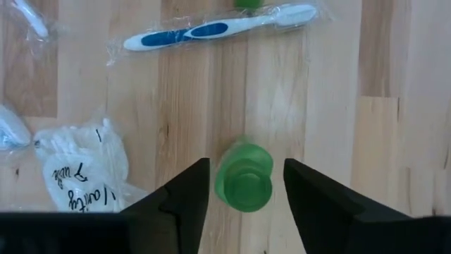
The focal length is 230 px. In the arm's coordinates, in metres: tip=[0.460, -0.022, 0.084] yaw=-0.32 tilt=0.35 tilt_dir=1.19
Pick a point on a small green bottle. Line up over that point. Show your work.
Small green bottle: pixel (244, 178)
Going straight down, the gripper lands at: (248, 166)
Gap right in the image: about -0.002 m
Gap up in the image: about -0.005 m
Image right, in the arm's axes = (cos(yaw), sin(yaw)) = (cos(-0.32), sin(-0.32)) = (0.949, -0.315)
Image up, in the arm's axes = (-sin(yaw), cos(yaw)) = (0.315, 0.949)
Move = gap right * image right + gap up * image up = -0.002 * (0.949, -0.315) + (-0.005) * (0.315, 0.949) = (-0.003, -0.004) m
New position = tip + move = (0.460, -0.022) + (-0.003, -0.004) = (0.457, -0.026) m
Length of the move = sqrt((-0.003)^2 + (-0.004)^2) = 0.005 m
Already lined up (within 0.02 m)? 0.005 < 0.02, so yes
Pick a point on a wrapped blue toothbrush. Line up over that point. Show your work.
Wrapped blue toothbrush: pixel (219, 27)
Going straight down, the gripper lands at: (248, 166)
Gap right in the image: about -0.014 m
Gap up in the image: about 0.101 m
Image right, in the arm's axes = (cos(yaw), sin(yaw)) = (cos(-0.32), sin(-0.32)) = (0.949, -0.315)
Image up, in the arm's axes = (-sin(yaw), cos(yaw)) = (0.315, 0.949)
Move = gap right * image right + gap up * image up = -0.014 * (0.949, -0.315) + 0.101 * (0.315, 0.949) = (0.019, 0.100) m
New position = tip + move = (0.460, -0.022) + (0.019, 0.100) = (0.479, 0.078) m
Length of the move = sqrt(0.019^2 + 0.100^2) = 0.102 m
Already lined up (within 0.02 m)? 0.102 >= 0.02, so no
